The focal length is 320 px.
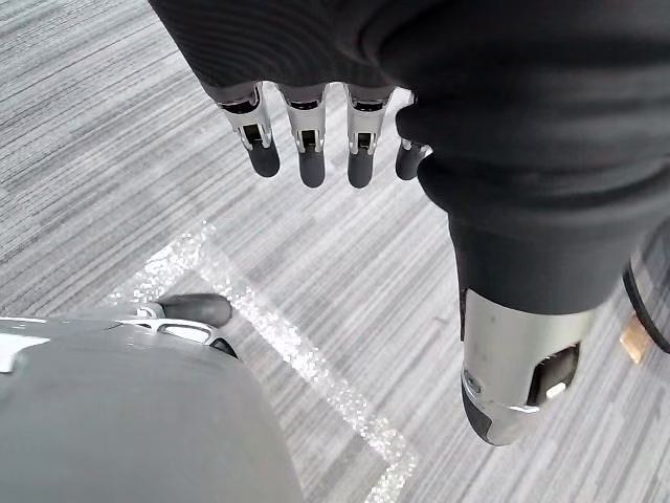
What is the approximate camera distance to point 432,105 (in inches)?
2.45

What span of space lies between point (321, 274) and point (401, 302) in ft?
0.601

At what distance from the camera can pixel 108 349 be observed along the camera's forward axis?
21.8cm

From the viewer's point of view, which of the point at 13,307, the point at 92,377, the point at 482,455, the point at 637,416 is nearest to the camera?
the point at 92,377

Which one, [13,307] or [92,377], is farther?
[13,307]

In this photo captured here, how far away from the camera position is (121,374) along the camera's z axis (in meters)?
0.191

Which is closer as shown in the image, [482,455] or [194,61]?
[194,61]

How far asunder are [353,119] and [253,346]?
492 mm

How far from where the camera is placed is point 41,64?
19.65 inches

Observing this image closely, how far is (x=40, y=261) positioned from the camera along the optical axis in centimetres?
47.1

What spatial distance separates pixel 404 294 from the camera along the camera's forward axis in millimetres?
670

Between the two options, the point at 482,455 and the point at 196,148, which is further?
the point at 482,455

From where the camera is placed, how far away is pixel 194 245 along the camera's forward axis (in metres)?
0.540

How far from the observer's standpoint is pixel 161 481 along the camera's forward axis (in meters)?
0.140

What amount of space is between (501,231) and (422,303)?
0.640 meters

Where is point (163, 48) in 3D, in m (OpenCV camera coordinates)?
(-0.317, -0.373, 0.556)

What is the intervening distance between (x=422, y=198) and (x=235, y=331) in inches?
18.68

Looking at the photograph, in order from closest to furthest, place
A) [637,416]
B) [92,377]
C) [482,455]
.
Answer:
[92,377] → [482,455] → [637,416]

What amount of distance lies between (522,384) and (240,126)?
5.64 inches

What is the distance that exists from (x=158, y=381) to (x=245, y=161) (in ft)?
1.513

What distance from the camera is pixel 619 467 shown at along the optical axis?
0.834 m

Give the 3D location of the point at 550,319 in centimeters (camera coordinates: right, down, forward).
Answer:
(4.8, 1.4, 7.5)

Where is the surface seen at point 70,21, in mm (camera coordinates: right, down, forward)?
(-457, -400, 518)
